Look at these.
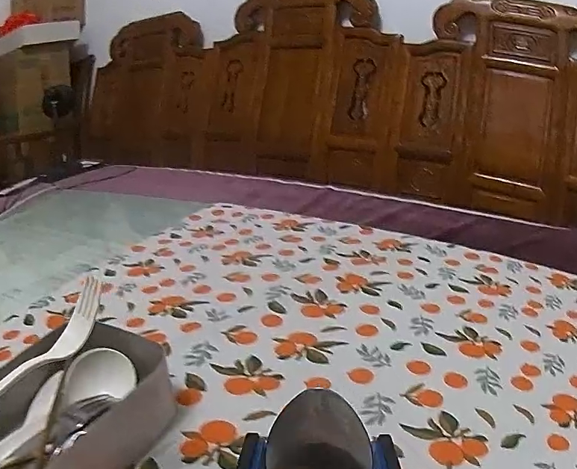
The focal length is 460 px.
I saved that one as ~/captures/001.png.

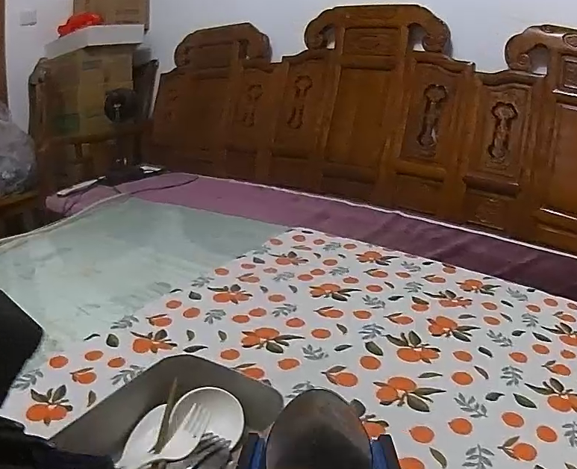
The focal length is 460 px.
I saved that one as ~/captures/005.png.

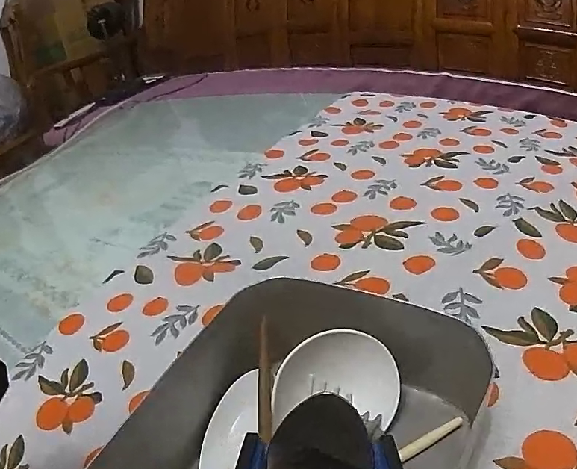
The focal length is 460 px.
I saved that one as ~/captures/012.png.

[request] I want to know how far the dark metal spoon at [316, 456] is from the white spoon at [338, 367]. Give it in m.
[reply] I get 0.09 m.
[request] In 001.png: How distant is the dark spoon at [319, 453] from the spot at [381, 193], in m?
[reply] It's about 1.28 m.
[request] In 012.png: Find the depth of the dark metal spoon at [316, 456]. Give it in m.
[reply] It's about 0.10 m away.
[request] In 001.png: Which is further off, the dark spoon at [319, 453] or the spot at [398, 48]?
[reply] My answer is the spot at [398, 48].
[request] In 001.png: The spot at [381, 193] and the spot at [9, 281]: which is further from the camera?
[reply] That would be the spot at [381, 193].
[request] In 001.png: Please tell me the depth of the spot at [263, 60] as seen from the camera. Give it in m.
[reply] 1.52 m.
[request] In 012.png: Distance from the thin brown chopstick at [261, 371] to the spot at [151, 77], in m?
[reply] It's about 1.87 m.
